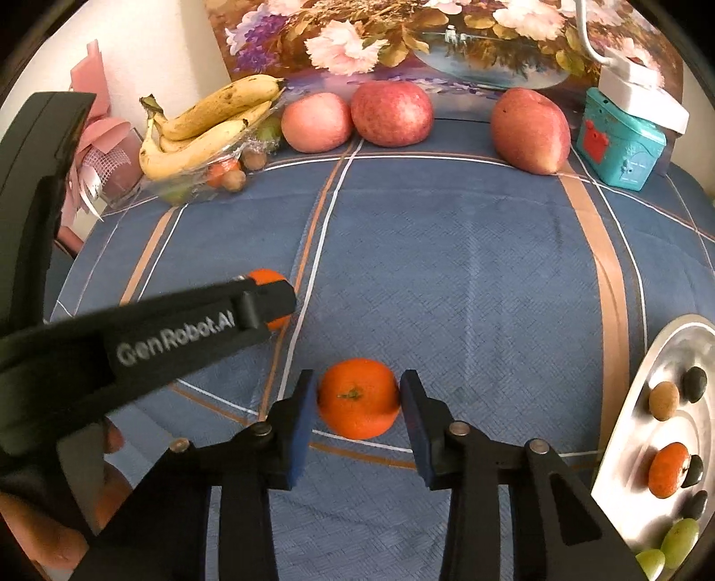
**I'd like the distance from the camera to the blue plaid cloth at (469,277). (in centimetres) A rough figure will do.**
15 centimetres

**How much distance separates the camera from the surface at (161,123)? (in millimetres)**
221 millimetres

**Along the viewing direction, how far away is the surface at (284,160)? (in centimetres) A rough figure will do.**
25 centimetres

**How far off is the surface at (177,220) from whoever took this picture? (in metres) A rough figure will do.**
0.26 metres

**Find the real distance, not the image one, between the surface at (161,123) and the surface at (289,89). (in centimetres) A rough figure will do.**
17 centimetres

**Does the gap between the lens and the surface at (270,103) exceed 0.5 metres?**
no

